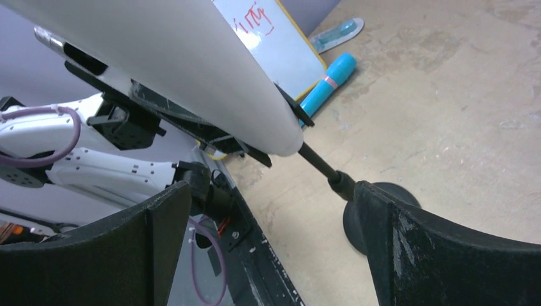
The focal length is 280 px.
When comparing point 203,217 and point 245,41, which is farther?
point 203,217

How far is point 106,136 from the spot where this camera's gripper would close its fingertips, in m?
0.285

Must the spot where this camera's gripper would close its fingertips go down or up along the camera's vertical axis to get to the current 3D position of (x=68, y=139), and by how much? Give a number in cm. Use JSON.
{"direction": "up", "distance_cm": 3.9}

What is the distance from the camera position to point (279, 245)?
485 millimetres

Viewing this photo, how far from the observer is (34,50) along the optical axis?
1.794 feet

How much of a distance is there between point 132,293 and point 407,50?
1.877ft

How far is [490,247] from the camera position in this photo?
0.060 metres

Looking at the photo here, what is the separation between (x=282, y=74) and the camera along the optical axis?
1.967 ft

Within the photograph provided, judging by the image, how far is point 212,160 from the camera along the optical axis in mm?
737

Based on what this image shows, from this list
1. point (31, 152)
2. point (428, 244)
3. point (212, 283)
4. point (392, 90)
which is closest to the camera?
point (428, 244)

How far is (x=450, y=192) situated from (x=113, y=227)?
39.0 centimetres

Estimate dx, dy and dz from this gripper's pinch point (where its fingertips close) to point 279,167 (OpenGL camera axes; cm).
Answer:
(1.0, -0.6, -42.6)

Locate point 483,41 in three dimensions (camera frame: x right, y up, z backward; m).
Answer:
(0.326, 0.182, -0.430)

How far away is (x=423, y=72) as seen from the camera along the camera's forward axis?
47.0 centimetres

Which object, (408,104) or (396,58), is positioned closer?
(408,104)

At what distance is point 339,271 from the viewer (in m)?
0.398

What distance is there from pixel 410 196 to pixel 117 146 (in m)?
0.400

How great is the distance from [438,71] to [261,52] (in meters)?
0.340

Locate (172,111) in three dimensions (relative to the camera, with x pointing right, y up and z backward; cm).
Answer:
(-7.8, 3.5, -21.0)

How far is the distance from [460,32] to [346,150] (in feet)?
0.903

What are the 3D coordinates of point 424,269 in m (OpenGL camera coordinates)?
(0.044, -0.033, -0.081)

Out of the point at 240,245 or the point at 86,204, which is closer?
the point at 240,245

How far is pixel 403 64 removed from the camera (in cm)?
50.5

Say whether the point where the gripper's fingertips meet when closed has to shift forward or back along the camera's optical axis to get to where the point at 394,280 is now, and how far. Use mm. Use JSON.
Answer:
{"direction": "back", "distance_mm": 49}

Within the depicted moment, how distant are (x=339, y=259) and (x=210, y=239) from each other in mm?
287

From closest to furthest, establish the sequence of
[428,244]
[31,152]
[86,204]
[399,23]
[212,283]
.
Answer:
1. [428,244]
2. [31,152]
3. [212,283]
4. [399,23]
5. [86,204]

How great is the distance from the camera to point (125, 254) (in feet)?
0.274
